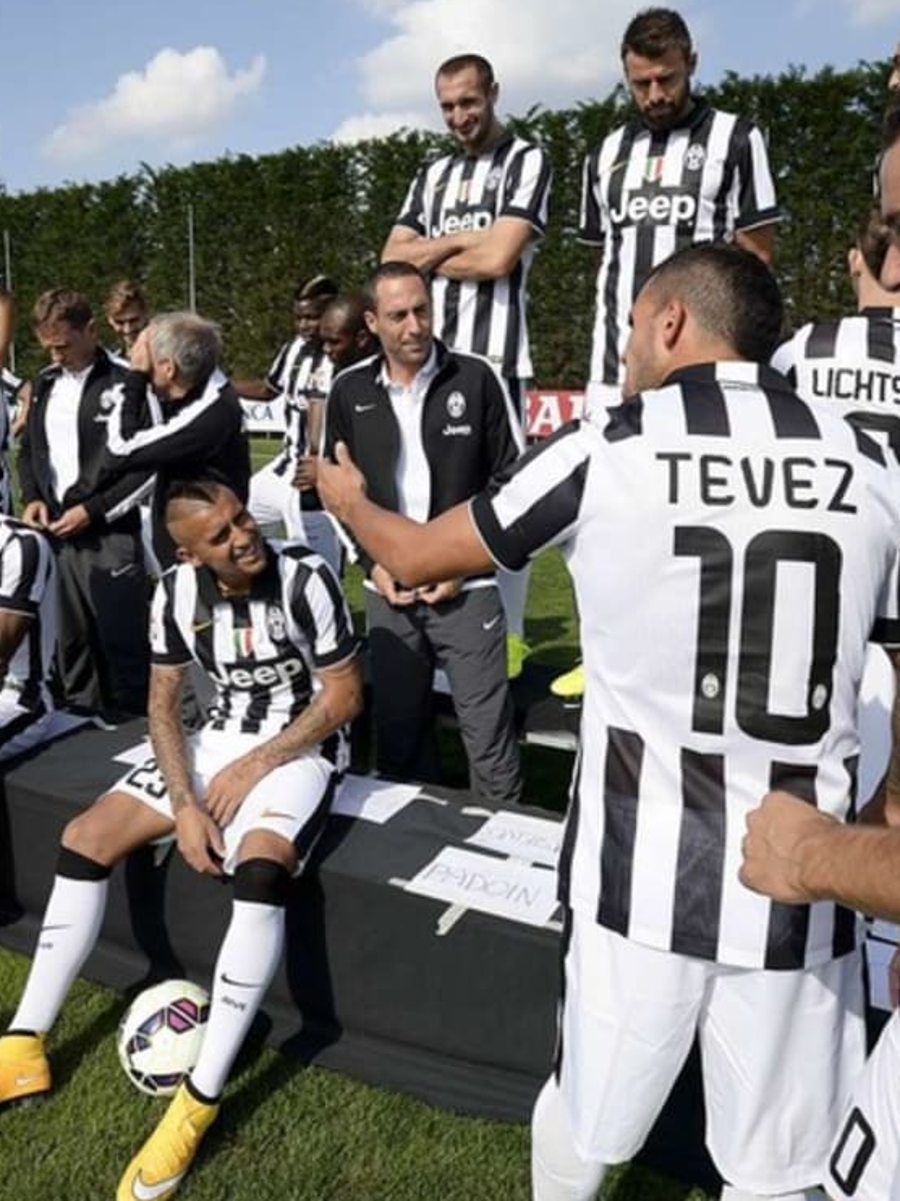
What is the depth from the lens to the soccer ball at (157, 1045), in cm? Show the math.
Edge pixels: (165, 980), (165, 1097)
Physical span across the view ~ 31.3 cm
Span in pixels = 1097 - 980 = 117 px
Focal length ~ 1090 px
Distance = focal length * physical span / span in pixels = 1090 * 31.3 / 117 = 291.6 cm
